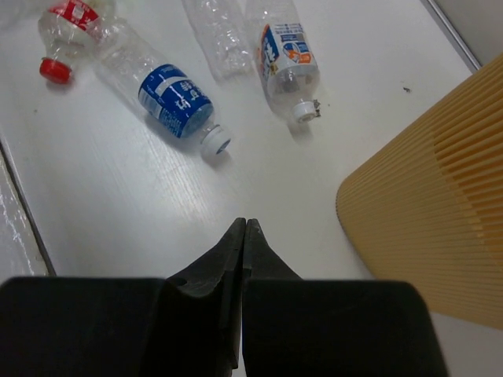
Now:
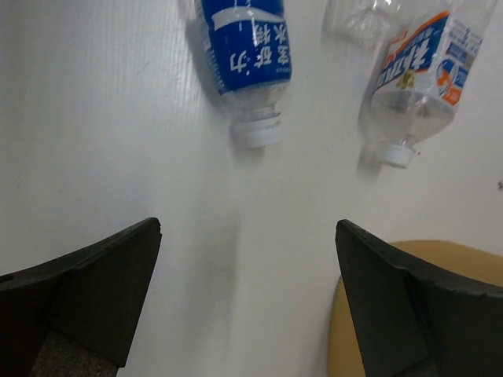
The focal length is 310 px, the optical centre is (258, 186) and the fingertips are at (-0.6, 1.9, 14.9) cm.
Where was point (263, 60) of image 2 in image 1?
[194, 96]
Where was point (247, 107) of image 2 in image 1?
[199, 131]
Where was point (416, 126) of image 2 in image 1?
[306, 89]
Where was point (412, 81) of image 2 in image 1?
[276, 67]
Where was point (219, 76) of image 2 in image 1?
[175, 118]
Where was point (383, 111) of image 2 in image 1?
[277, 95]
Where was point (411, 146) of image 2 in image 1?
[308, 99]
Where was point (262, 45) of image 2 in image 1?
[189, 90]
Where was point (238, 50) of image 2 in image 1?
[179, 98]
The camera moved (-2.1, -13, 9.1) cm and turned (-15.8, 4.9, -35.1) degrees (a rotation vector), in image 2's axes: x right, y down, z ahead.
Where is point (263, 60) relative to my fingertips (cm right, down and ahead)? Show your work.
In image 1: (194, 96)
Lens distortion: small
Without the rotation = (194, 96) rotated by (15.8, -4.9, 35.1) degrees = (259, -38)
Parallax in y = -38 - 60 = -98 px
Pixels from centre = -38 - 186 = -224 px
Depth = (focal length * move down - pixels from centre * move ahead) / parallax = (310 * (-13) - (-224) * 9.1) / (-98) = (-4030 - (-2038.4)) / (-98) = -1991.6 / (-98) = 20.3 cm
Right of the camera = (x - centre x) * depth / focal length = (263 - 258) * 20.3 / 310 = 0.3 cm
Down from the camera = (y - centre y) * depth / focal length = (60 - 186) * 20.3 / 310 = -8.3 cm
From the fingertips = (right, down, depth) - fingertips = (0.3, -8.3, 20.3) - (-0.6, 1.9, 14.9) = (0.9, -10.2, 5.4) cm
Between the fingers? no
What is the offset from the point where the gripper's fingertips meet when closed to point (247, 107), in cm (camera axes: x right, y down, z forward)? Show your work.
In image 1: (199, 131)
Lens distortion: small
Without the rotation = (199, 131) rotated by (15.8, -4.9, 35.1) degrees = (240, 3)
Parallax in y = 3 - 107 = -104 px
Pixels from centre = 3 - 186 = -183 px
Depth = (focal length * move down - pixels from centre * move ahead) / parallax = (310 * (-13) - (-183) * 9.1) / (-104) = (-4030 - (-1665.3)) / (-104) = -2364.7 / (-104) = 22.7 cm
Right of the camera = (x - centre x) * depth / focal length = (247 - 258) * 22.7 / 310 = -0.8 cm
Down from the camera = (y - centre y) * depth / focal length = (107 - 186) * 22.7 / 310 = -5.8 cm
From the fingertips = (right, down, depth) - fingertips = (-0.8, -5.8, 22.7) - (-0.6, 1.9, 14.9) = (-0.2, -7.7, 7.8) cm
Between the fingers? no
